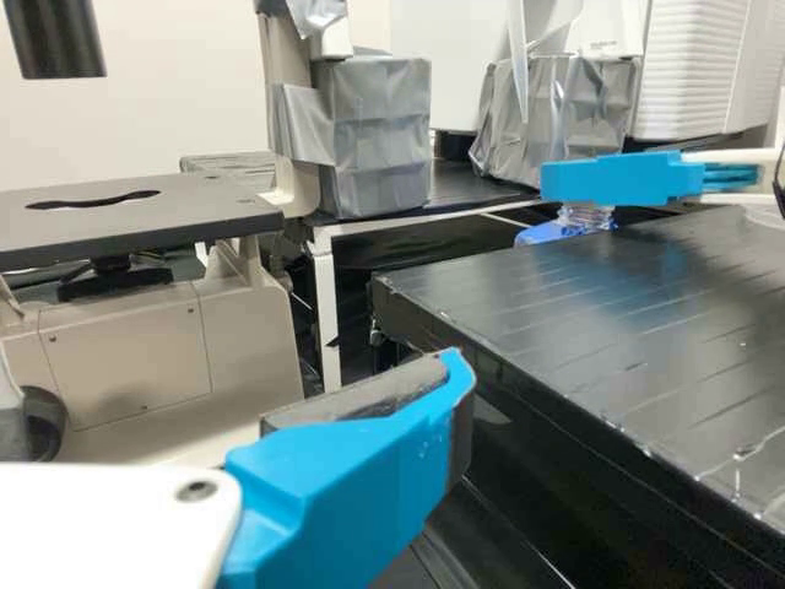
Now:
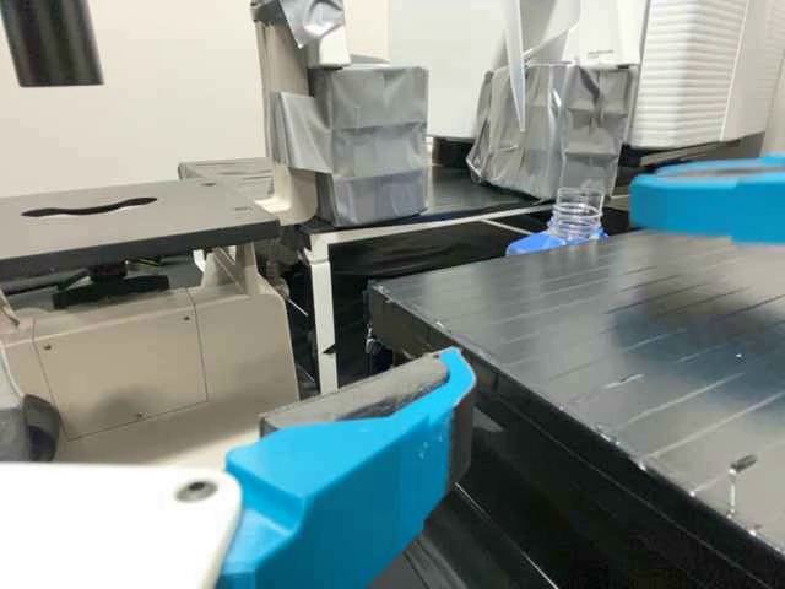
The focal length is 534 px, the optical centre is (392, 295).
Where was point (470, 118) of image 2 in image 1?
[472, 111]
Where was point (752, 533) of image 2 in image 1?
[757, 516]
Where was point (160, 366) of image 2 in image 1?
[164, 358]
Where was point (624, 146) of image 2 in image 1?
[627, 138]
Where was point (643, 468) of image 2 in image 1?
[648, 454]
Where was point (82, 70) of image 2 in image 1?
[85, 62]
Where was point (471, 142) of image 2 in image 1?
[473, 135]
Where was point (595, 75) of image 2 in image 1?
[598, 66]
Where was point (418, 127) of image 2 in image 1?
[421, 119]
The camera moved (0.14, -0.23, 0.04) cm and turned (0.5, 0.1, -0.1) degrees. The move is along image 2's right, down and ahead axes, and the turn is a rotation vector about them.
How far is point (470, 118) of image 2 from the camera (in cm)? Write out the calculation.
Match in image 1: (472, 111)
Lens distortion: small
Without the rotation = (472, 111) rotated by (-0.5, -0.1, 0.1) degrees = (471, 116)
Shift in y = 116 - 118 = -2 px, too small to triangulate
Estimated depth ≈ 61.9 cm
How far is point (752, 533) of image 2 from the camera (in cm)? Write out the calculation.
Match in image 1: (757, 516)
Lens distortion: small
Without the rotation = (757, 516) rotated by (-0.5, -0.1, 0.1) degrees = (757, 522)
Shift in y = 522 - 533 = -11 px
Pixels from centre = 522 - 295 = 227 px
Depth = (focal length × move down - pixels from centre × move ahead) / shift = (534 × (-0.23) - 227 × 0.04) / (-11) = (-122.82 - 9.08) / (-11) = -131.9 / (-11) = 12.0 cm
